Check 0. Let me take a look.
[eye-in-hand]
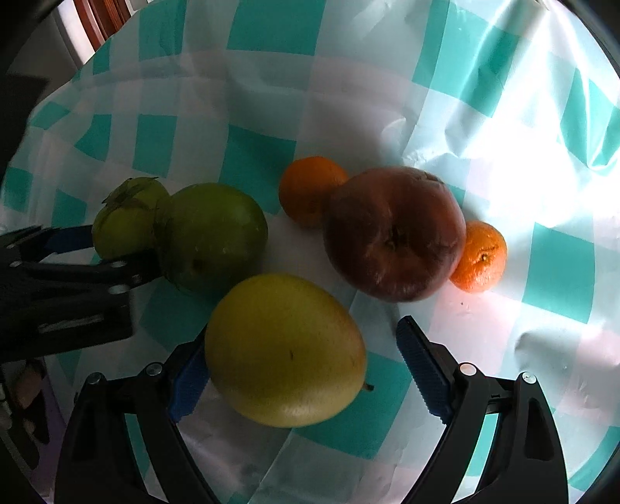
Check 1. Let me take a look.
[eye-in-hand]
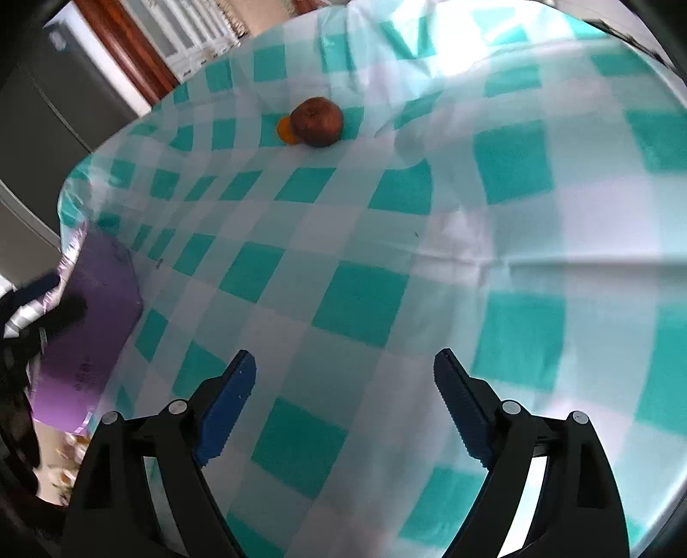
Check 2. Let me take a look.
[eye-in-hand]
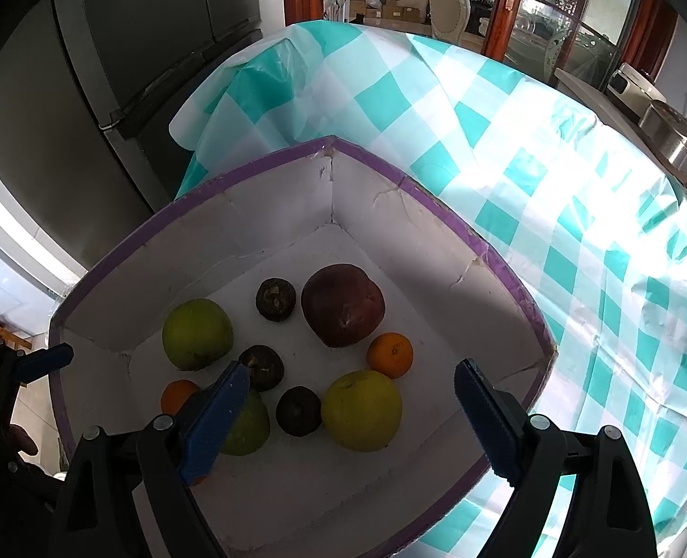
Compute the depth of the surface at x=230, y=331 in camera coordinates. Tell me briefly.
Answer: The camera is 9.3in from the surface at x=230, y=331.
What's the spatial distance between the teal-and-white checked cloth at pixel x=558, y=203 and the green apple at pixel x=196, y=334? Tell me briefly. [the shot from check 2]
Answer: That's roughly 19.4in.
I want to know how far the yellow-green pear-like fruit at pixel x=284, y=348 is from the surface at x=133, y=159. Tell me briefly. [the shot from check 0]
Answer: Close to 8.8in.
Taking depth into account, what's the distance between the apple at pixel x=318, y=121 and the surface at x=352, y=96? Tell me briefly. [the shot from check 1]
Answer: About 3.1in apart.
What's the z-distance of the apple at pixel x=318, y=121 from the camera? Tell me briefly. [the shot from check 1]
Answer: Its depth is about 10.0in.
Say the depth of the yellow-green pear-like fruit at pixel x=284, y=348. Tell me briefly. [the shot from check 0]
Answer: The depth is 2.6in.
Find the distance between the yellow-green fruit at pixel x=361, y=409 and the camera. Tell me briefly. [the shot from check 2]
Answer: It's roughly 7.2in from the lens.
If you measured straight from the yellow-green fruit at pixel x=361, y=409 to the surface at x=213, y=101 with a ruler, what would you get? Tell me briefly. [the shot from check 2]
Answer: 11.7in or so.
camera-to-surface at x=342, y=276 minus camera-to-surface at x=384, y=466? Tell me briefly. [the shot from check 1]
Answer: Just about 2.8in.
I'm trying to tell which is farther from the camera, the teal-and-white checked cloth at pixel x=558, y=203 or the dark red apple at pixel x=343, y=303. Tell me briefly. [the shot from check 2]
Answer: That would be the teal-and-white checked cloth.
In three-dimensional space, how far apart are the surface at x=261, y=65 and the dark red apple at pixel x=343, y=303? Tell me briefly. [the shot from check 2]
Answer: 8.6in or so.
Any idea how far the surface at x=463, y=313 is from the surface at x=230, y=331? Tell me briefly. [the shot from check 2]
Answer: Roughly 7.9in.
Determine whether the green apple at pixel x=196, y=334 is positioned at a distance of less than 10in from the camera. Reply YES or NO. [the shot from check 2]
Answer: YES
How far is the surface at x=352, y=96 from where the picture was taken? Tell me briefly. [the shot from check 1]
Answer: Depth: 11.0in.
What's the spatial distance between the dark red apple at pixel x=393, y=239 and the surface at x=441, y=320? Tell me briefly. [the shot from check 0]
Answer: The distance is about 2.6in.
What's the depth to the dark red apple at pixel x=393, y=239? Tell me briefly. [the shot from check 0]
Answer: 3.1in.
